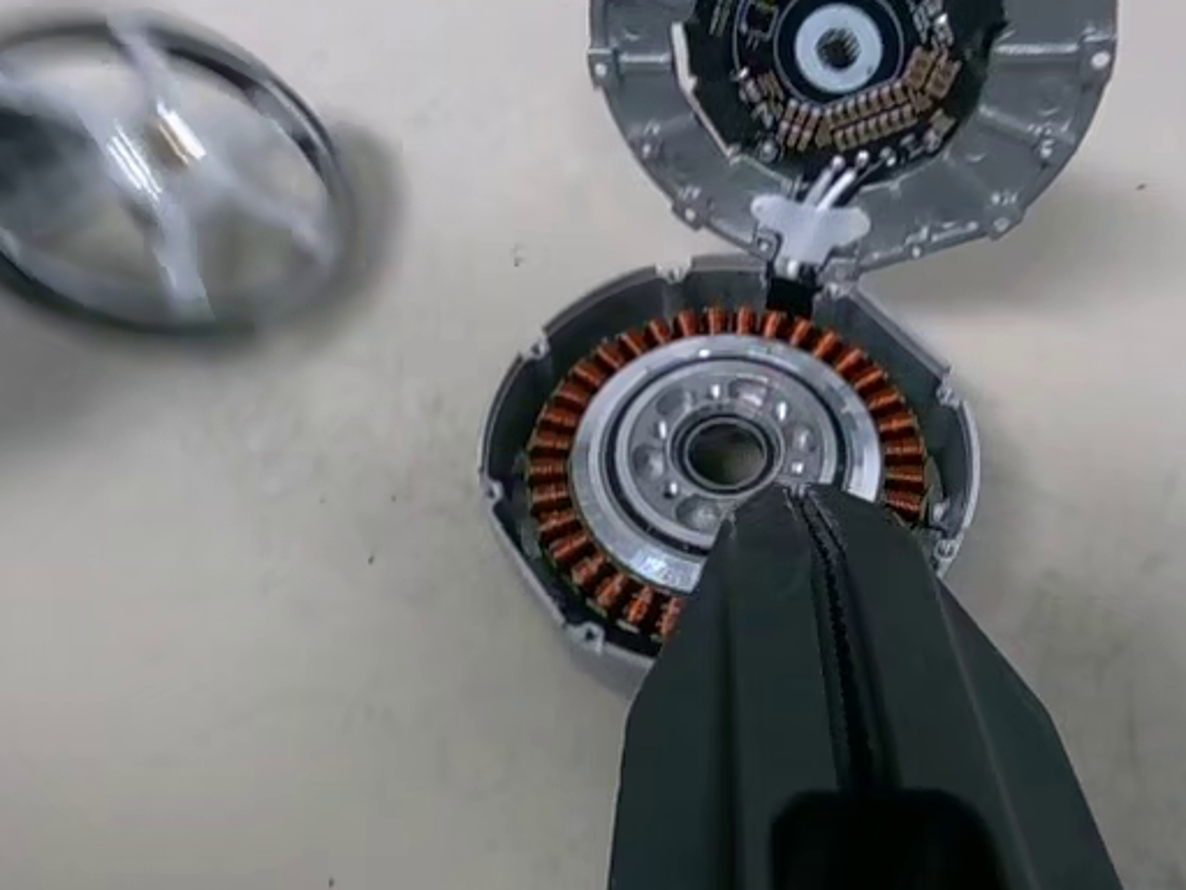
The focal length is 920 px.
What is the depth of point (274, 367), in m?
0.205
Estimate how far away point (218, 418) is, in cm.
19.9
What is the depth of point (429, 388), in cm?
20.8
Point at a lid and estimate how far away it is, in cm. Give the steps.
Position in the image: (851, 77)
Endpoints: (591, 69), (1113, 69)
Apparent span = 1113 − 591 = 522 px
Physical span ≈ 9.6 cm
Depth = focal length × physical span ÷ apparent span = 920 × 9.6 ÷ 522 = 16.9 cm
